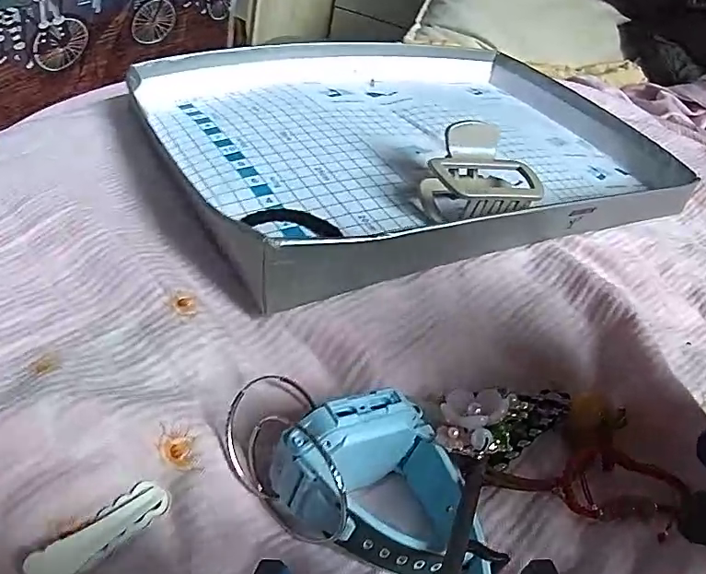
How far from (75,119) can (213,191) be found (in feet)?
0.468

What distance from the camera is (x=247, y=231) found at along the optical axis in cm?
21.7

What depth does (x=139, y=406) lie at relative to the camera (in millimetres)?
182

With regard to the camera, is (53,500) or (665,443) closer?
(53,500)

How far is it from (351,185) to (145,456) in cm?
19.3

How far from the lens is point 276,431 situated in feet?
0.639

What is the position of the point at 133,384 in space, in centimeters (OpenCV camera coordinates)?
(-8.1, 3.2, 19.4)

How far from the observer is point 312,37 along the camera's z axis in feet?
4.116

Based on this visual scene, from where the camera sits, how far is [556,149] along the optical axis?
1.378ft

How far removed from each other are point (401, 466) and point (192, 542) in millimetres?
78

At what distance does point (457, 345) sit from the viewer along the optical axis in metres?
0.240

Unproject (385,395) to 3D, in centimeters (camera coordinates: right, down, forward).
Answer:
(1.1, 3.7, 18.9)

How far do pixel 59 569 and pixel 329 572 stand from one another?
0.085 metres

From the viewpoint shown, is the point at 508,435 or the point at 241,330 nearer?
the point at 508,435

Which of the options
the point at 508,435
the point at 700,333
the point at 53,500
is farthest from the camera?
the point at 700,333

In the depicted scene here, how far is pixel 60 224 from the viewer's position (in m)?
0.255

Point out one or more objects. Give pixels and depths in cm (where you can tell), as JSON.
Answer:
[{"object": "thin wire hoop", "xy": [251, 408]}, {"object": "light blue watch", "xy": [343, 445], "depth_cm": 16.8}, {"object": "black hair tie", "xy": [299, 218]}, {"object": "silver tray", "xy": [472, 242], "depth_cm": 26.7}, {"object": "red cord bracelet", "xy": [619, 482]}, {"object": "white hair clip", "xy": [95, 542], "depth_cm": 14.6}]

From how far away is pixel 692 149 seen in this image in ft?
1.515
